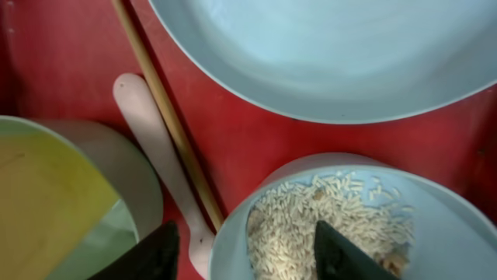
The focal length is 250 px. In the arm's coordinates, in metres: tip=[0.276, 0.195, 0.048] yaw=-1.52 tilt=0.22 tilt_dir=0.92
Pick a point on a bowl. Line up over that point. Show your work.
Bowl: pixel (453, 251)
Where the gripper would land: (262, 173)
Error right in the picture ≈ 0.090 m
Error up in the picture ≈ -0.020 m
Picture right, in the arm's axes = (cos(yaw), sin(yaw)) = (cos(-1.52), sin(-1.52)) = (0.051, -0.999)
Picture up, in the arm's axes = (-sin(yaw), cos(yaw)) = (0.999, 0.051)
Move = error right · picture right + error up · picture up = 0.090 · (0.051, -0.999) + (-0.020) · (0.999, 0.051) = (-0.015, -0.091) m
Target = tip + move = (0.276, 0.195) + (-0.015, -0.091) = (0.261, 0.104) m
Distance to move = √((-0.015)² + (-0.091)²) = 0.092 m
Lined up before the move (within 0.02 m)? 0.092 ≥ 0.02, so no
